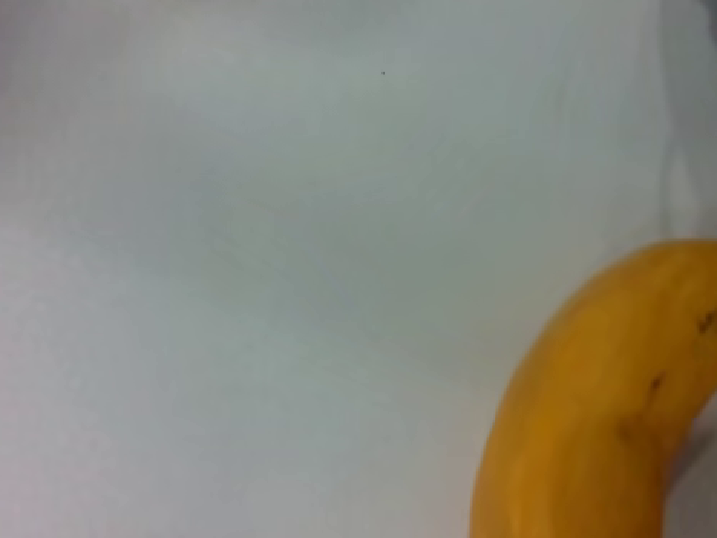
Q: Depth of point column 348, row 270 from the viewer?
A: 224 mm
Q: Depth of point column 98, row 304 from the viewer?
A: 219 mm
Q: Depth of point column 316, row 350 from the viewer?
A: 220 mm
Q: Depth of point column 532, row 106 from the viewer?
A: 237 mm
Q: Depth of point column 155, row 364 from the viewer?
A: 217 mm
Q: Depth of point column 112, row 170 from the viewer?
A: 225 mm
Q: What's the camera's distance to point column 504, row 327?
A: 224 mm
